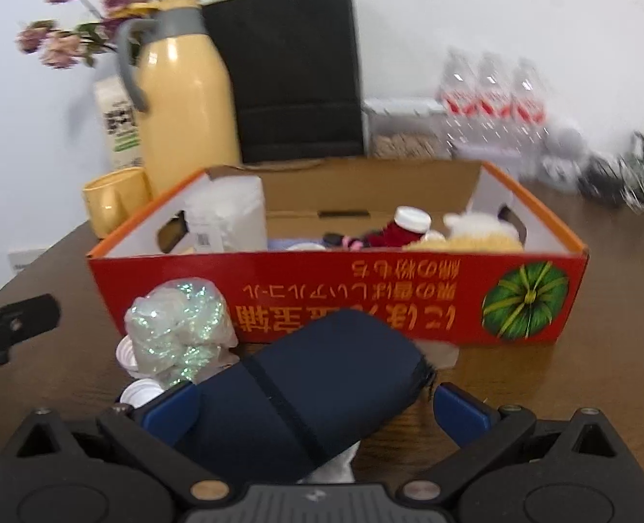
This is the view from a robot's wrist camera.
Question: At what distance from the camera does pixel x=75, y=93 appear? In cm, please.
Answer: 65

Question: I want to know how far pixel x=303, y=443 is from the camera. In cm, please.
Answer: 13

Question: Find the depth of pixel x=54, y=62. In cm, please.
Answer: 38

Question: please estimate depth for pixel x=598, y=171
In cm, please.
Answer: 50

